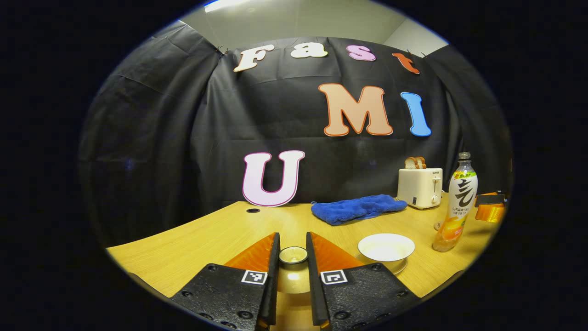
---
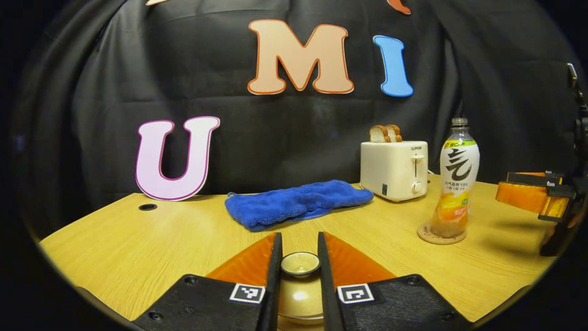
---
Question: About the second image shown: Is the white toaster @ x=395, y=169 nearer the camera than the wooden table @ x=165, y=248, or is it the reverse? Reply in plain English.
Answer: Going with the wooden table.

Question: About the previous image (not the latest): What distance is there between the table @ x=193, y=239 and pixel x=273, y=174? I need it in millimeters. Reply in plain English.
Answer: About 567 millimetres.

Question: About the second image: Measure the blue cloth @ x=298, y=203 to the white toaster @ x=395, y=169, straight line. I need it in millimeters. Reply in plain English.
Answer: I get 285 millimetres.

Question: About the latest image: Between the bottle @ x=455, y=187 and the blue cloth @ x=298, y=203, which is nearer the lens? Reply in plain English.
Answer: The bottle is closest.

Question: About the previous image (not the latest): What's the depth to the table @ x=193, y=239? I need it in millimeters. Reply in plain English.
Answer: I'd say 250 millimetres.

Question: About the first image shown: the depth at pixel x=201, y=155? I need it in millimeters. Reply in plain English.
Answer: About 689 millimetres.

